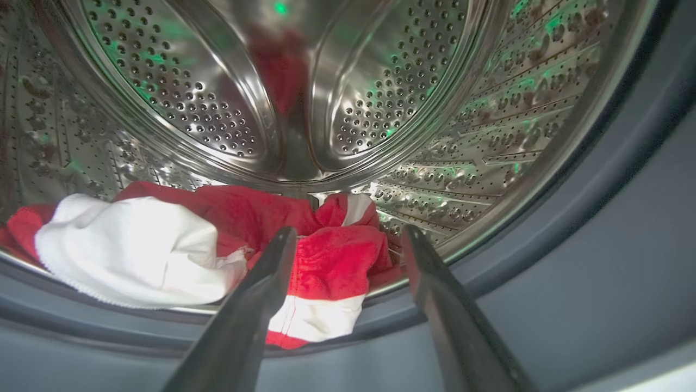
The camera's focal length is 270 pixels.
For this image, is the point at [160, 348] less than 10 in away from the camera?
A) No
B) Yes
B
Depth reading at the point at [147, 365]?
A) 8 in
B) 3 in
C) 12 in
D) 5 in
D
